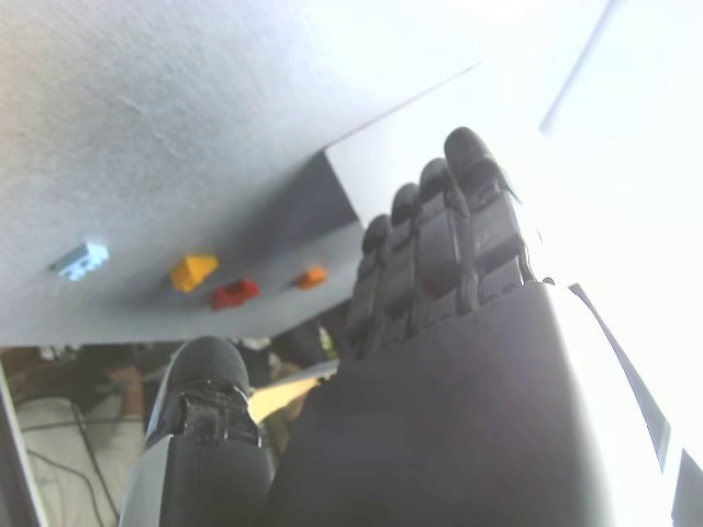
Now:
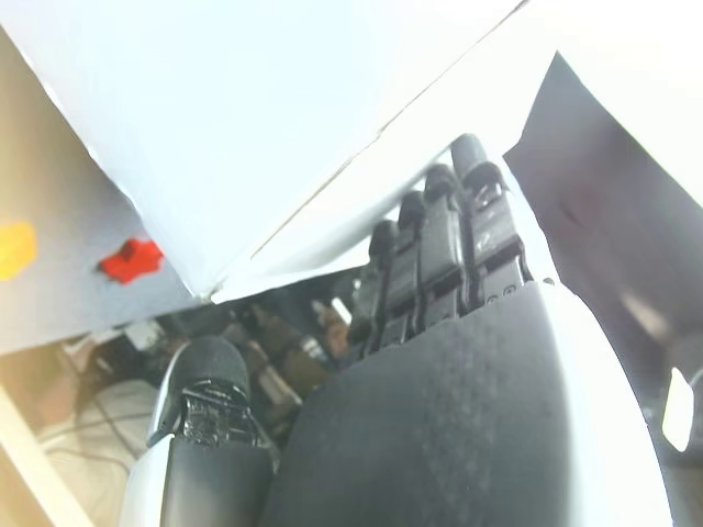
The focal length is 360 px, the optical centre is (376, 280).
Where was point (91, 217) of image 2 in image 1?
[240, 261]
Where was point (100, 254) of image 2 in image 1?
[218, 285]
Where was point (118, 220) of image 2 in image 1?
[248, 266]
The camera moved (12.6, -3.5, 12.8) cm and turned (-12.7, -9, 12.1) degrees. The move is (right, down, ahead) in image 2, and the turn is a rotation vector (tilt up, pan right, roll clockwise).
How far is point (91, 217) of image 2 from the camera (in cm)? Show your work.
In image 1: (240, 261)
Lens distortion: small
Without the rotation = (240, 261) rotated by (12.7, 9, -12.1) degrees = (289, 205)
Disparity in x = 289 - 91 = 198 px
Pixels from centre = 289 - 376 = -87 px
Depth = (focal length · move right - pixels from centre · move ahead) / disparity = (360 · 12.6 - (-87) · 12.8) / 198 = (4536 - (-1113.6)) / 198 = 5649.6 / 198 = 28.5 cm
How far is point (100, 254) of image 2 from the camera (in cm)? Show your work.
In image 1: (218, 285)
Lens distortion: small
Without the rotation = (218, 285) rotated by (12.7, 9, -12.1) degrees = (276, 233)
Disparity in x = 276 - 100 = 176 px
Pixels from centre = 276 - 376 = -100 px
Depth = (focal length · move right - pixels from centre · move ahead) / disparity = (360 · 12.6 - (-100) · 12.8) / 176 = (4536 - (-1280)) / 176 = 5816 / 176 = 33.0 cm
